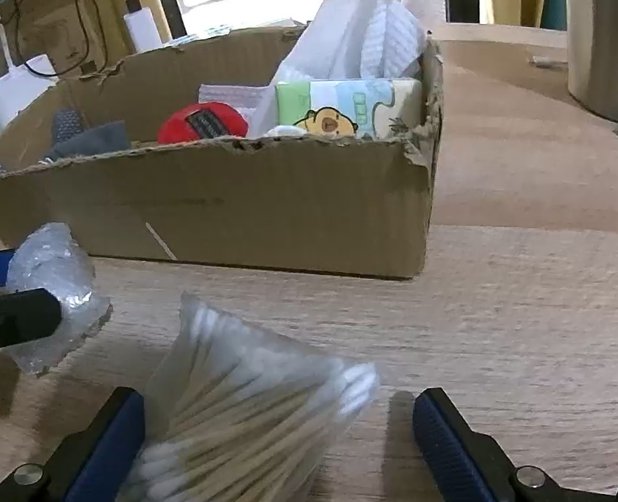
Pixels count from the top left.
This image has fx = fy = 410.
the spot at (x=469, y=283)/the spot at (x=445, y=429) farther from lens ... the spot at (x=469, y=283)
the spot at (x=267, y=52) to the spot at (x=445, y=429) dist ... 21.5 centimeters
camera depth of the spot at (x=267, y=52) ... 22.2 centimeters
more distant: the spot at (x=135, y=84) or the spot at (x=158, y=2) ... the spot at (x=158, y=2)
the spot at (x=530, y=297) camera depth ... 14.5 centimeters
